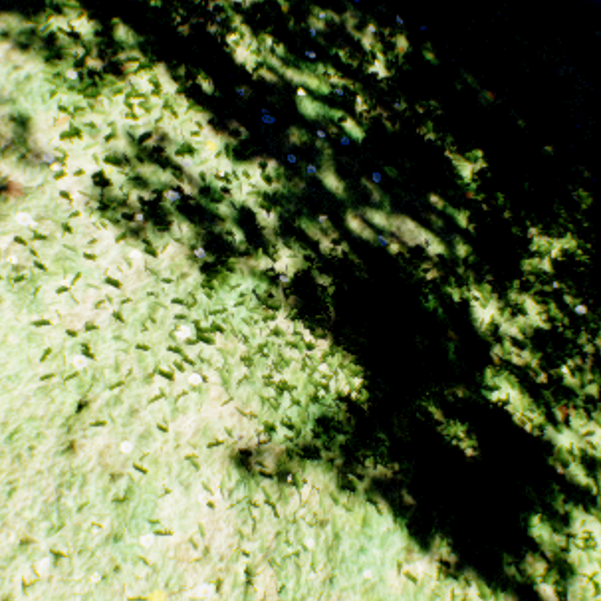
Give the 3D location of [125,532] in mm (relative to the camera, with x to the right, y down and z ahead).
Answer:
(-932, 1230, 3364)

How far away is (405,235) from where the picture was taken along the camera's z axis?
5.03 m

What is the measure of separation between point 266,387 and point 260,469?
0.53m

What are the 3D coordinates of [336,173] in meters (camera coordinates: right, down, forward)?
(0.28, -1.01, 5.05)

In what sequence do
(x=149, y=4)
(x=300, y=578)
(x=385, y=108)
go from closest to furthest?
(x=300, y=578) → (x=149, y=4) → (x=385, y=108)

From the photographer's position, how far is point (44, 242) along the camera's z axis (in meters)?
3.91

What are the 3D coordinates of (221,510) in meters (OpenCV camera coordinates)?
(-0.45, 1.19, 3.59)

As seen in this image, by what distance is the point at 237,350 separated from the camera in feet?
13.1

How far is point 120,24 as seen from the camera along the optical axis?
16.2 ft

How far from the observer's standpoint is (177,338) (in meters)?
3.95

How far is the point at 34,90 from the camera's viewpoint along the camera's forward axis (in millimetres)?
4377

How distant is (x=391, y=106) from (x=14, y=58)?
3.09 meters

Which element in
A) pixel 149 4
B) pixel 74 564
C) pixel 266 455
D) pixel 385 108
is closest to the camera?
pixel 74 564

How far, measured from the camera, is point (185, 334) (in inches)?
155

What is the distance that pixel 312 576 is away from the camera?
11.9ft

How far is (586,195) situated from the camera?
5.99m

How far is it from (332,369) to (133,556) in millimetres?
1655

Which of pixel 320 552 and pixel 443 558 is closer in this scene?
pixel 320 552

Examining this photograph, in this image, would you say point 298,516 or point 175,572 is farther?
point 298,516

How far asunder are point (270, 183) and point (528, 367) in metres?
2.35

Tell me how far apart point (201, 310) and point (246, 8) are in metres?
3.01

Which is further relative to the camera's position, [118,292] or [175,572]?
[118,292]

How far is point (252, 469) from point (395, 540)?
0.98 meters
